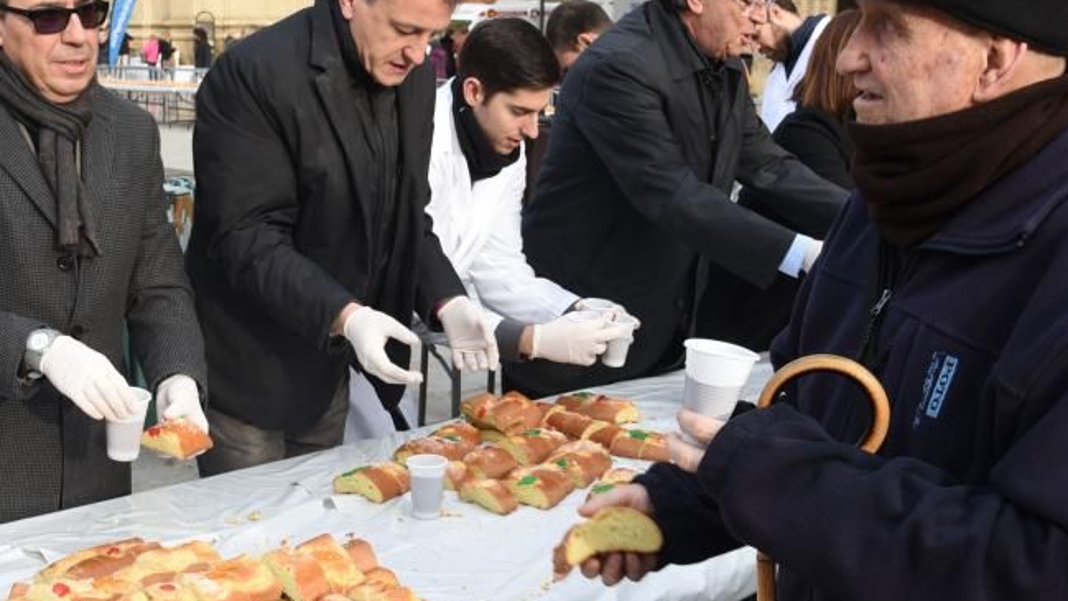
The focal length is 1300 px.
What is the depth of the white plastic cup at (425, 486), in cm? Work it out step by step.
Opposite edges: (428, 453), (428, 518)
Physical size ~ 16.0 cm
Size in the image = 518 - 453 = 65 px
Distance from the camera = focal length * physical size / size in the image = 1300 * 16.0 / 65 = 320.0 cm
